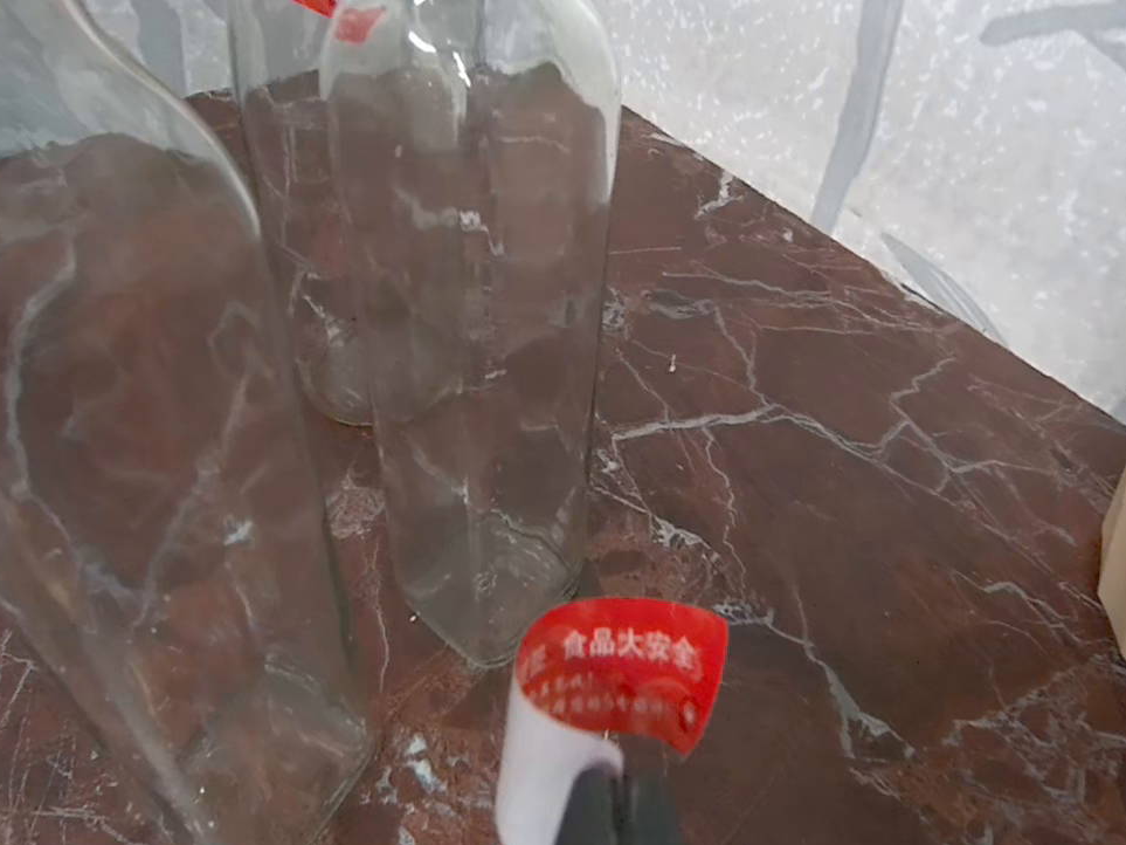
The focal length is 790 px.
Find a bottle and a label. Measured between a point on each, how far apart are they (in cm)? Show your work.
Bottle: at (2, 217), depth ≈ 10.6 cm
Label: at (619, 665), depth ≈ 11.3 cm
Difference in the image plane ≈ 10.1 cm
Depth difference = 11.3 - 10.6 = 0.7 cm
Total distance = √(difference in the image plane² + depth difference²) = √(10.1² + 0.7²) = 10.1 cm
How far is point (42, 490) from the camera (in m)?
0.12
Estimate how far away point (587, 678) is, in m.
0.11
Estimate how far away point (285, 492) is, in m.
0.16
